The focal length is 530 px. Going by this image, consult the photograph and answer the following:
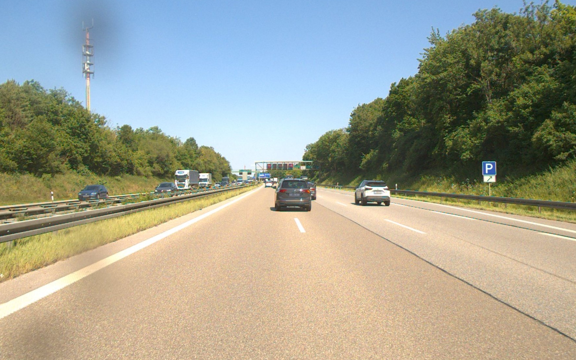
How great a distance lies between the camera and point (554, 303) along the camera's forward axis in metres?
6.85

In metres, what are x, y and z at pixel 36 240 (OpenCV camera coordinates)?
(-4.63, 1.07, 9.68)

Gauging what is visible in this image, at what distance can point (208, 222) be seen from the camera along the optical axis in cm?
1894

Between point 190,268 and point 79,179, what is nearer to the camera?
point 190,268

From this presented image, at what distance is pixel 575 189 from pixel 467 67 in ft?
112

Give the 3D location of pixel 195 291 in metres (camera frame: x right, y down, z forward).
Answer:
(-1.28, 1.47, 7.31)

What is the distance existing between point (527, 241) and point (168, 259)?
9390 mm

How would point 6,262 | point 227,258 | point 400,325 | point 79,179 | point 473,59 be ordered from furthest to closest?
1. point 79,179
2. point 473,59
3. point 227,258
4. point 6,262
5. point 400,325

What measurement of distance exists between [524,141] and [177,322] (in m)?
40.6

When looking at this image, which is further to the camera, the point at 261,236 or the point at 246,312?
the point at 261,236

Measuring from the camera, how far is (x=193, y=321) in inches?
227

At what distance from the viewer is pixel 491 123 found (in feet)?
145

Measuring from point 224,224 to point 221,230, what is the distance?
2207 mm

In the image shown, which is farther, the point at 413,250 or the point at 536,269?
the point at 413,250

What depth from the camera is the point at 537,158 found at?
38.2m

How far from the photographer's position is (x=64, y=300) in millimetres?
6615

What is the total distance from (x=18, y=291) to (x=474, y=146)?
47978 millimetres

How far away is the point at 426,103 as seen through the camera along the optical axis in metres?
68.1

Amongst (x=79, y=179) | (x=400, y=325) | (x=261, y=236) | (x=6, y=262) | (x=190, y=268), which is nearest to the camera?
(x=400, y=325)

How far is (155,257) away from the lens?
404 inches

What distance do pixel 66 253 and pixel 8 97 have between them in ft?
232

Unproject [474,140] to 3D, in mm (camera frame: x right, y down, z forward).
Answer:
(17054, -3395, 48364)

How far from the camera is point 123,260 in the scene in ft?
32.6
